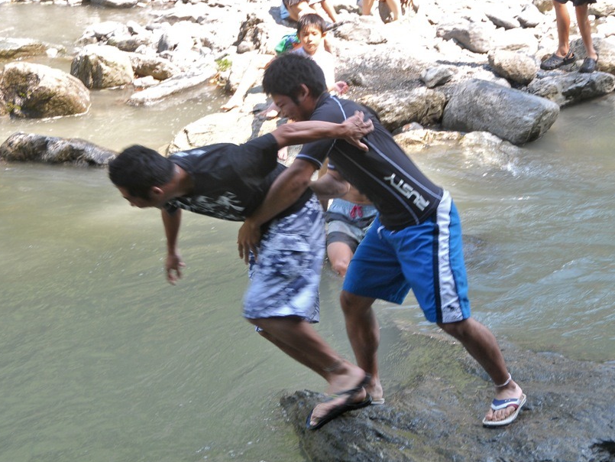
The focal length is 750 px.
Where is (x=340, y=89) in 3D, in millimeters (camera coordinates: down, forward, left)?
(-818, 4351, -190)

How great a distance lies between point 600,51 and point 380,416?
7548mm

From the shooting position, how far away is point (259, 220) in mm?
2995

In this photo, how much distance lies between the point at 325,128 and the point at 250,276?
0.72 metres

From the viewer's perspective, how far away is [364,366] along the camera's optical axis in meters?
3.37

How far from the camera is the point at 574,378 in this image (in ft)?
11.0

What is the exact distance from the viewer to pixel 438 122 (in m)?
8.33

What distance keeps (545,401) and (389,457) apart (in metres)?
0.72

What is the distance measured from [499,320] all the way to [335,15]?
24.5ft

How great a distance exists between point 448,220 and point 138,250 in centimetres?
352

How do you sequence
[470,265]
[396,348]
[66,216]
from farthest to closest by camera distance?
[66,216] > [470,265] > [396,348]

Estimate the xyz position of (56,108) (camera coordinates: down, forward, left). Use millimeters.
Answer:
(-1604, 10002, 3309)

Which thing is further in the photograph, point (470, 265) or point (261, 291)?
point (470, 265)

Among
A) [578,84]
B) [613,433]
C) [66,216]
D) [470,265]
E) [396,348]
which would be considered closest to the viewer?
[613,433]

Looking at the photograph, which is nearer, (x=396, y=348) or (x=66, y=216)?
(x=396, y=348)

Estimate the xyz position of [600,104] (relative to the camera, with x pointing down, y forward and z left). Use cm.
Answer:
(-145, 855, -336)

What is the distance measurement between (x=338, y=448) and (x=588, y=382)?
44.9 inches

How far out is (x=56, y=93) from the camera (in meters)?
9.91

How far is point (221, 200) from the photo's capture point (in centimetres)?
296

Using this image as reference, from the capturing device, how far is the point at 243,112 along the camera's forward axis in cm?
855

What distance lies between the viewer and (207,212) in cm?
308

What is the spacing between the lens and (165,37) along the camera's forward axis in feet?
42.4
